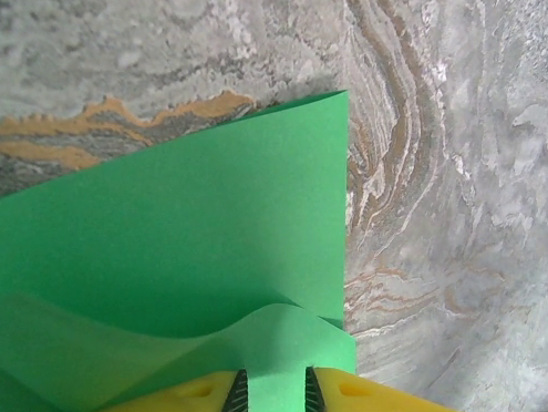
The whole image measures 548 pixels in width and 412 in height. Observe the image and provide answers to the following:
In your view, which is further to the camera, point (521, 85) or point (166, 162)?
point (521, 85)

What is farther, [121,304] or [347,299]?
[347,299]

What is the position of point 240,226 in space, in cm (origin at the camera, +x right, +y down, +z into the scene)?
(-0.6, 0.4, 7.7)

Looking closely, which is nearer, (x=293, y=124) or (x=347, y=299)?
(x=293, y=124)

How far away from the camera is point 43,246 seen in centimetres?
5.6

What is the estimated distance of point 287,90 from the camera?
76mm

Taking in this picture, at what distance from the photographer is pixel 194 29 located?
0.200 ft

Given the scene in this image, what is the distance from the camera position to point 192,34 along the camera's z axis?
6.1cm

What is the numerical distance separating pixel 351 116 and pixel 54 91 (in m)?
0.057

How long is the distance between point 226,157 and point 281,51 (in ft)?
0.065

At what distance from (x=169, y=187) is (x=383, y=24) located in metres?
0.054

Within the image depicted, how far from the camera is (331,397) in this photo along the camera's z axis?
7.3cm

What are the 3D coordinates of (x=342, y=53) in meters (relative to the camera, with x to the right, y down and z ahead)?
(0.013, -0.028, 0.082)

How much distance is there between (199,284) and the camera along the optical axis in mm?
75

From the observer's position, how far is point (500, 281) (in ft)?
0.642

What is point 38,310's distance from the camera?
58mm

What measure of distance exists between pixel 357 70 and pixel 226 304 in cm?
5.2

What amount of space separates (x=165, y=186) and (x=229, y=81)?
0.062ft

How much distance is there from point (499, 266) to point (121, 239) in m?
0.174

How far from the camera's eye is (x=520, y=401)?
1.106ft

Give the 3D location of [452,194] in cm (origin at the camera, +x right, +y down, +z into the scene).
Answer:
(5.4, -0.3, 13.3)

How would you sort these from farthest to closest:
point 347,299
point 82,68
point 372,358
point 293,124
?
point 372,358
point 347,299
point 293,124
point 82,68

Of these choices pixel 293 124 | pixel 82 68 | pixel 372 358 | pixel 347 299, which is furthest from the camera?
pixel 372 358
